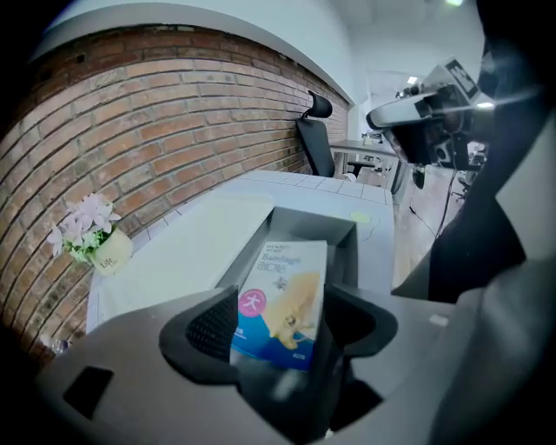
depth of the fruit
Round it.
This photo doesn't show any fruit.
I'm wondering how far the spot at pixel [245, 127] is from the open box at [313, 225]. Round it.
61 cm
